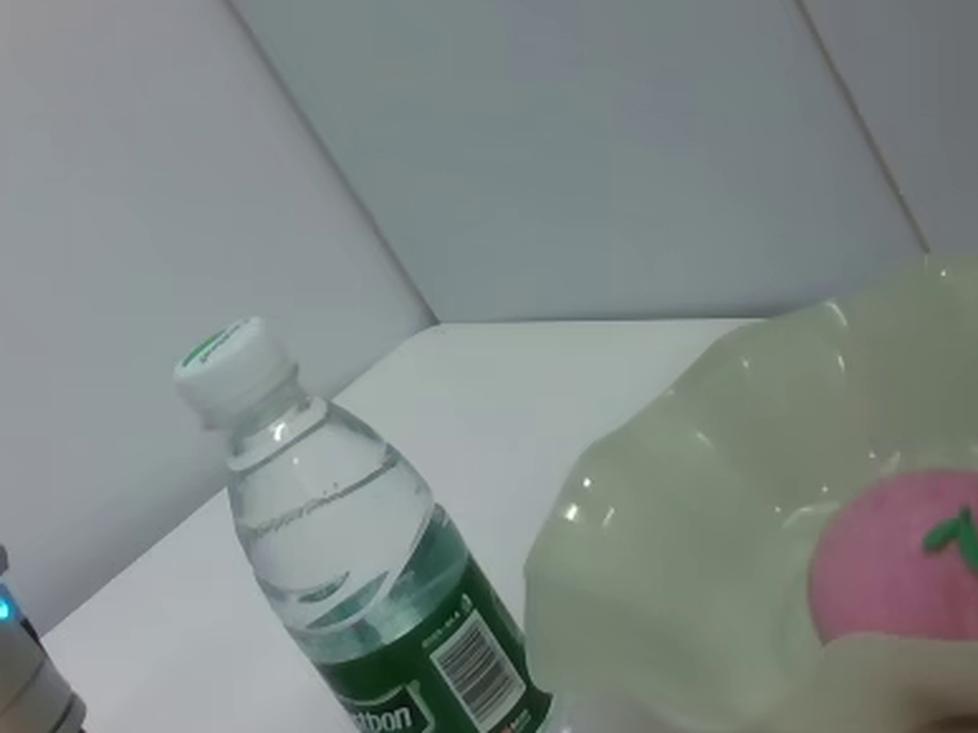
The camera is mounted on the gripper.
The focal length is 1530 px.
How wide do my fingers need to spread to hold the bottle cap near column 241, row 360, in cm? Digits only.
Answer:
3.0
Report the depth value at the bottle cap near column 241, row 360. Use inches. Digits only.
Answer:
17.0
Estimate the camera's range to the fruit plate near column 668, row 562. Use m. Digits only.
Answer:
0.515
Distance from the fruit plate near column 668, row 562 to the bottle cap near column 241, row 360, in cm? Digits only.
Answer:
17.4
